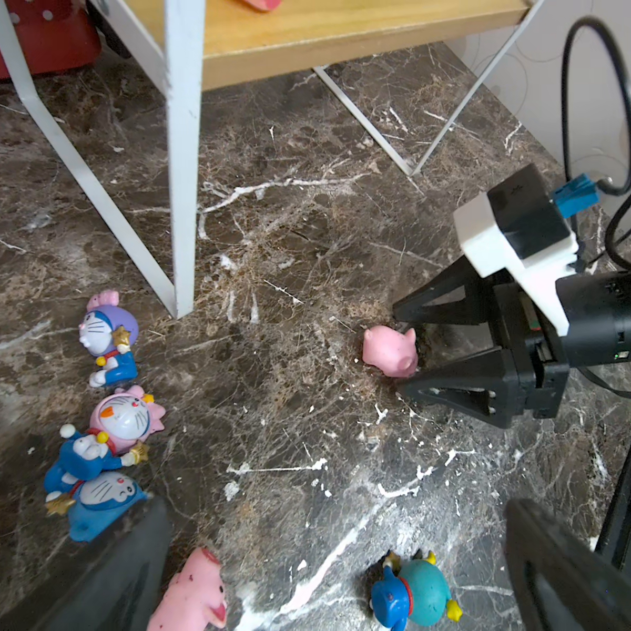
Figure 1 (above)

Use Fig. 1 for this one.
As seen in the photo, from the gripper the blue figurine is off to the right.
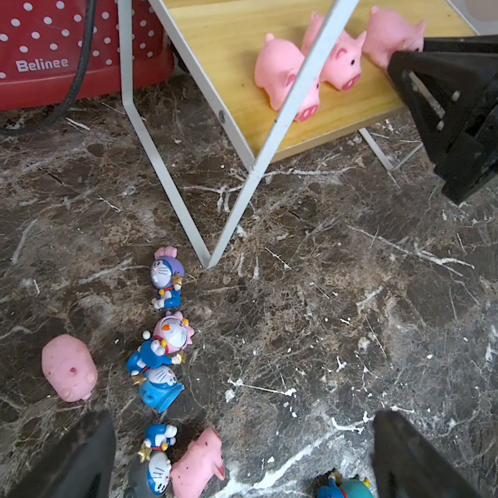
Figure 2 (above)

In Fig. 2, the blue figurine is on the left.
